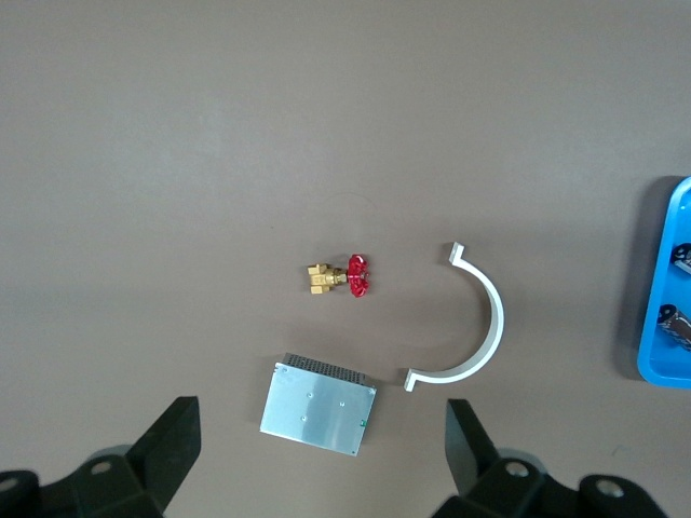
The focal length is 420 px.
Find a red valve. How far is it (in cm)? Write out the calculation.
Pixel: (358, 274)
Endpoints: (357, 255), (357, 297)
Apparent size = 297 - 255 = 42 px
Physical size ≈ 5.0 cm
Depth = focal length · physical size / apparent size = 420 · 5.0 / 42 = 50.0 cm
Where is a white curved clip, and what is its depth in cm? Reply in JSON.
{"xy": [469, 367], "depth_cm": 53.3}
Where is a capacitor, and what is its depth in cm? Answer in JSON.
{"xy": [673, 321], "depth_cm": 50.4}
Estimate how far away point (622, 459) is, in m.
0.566
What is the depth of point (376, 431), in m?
0.570
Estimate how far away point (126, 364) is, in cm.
56.7
